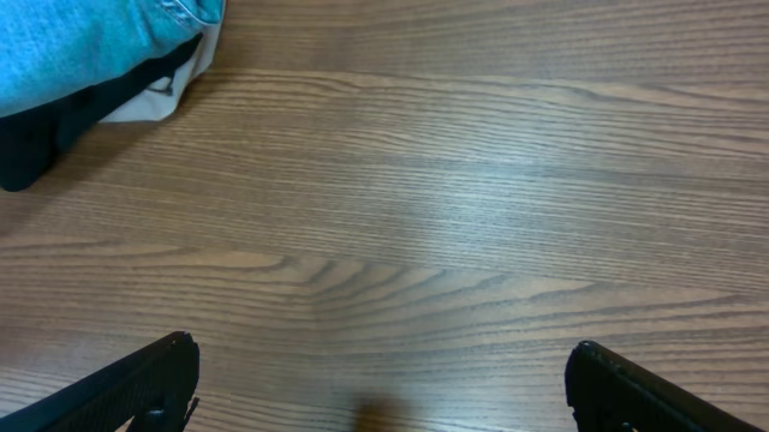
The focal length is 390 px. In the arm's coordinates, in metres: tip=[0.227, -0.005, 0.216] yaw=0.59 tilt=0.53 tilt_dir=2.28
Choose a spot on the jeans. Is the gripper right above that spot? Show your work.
Jeans: at (76, 42)
Going straight down, the gripper lands at: (403, 278)
Offset right in the picture ≈ -0.187 m
Offset up in the picture ≈ 0.142 m
Picture right, in the arm's axes = (cos(yaw), sin(yaw)) = (cos(0.59), sin(0.59)) = (0.831, 0.556)
Picture up, in the arm's axes = (-sin(yaw), cos(yaw)) = (-0.556, 0.831)
Move = offset right · picture right + offset up · picture up = -0.187 · (0.831, 0.556) + 0.142 · (-0.556, 0.831) = (-0.234, 0.014) m
Goal = tip + move = (0.227, -0.005) + (-0.234, 0.014) = (-0.007, 0.009) m
Distance to move = √((-0.234)² + 0.014²) = 0.234 m
Lined up (within 0.02 m)? 0.234 ≥ 0.02, so no
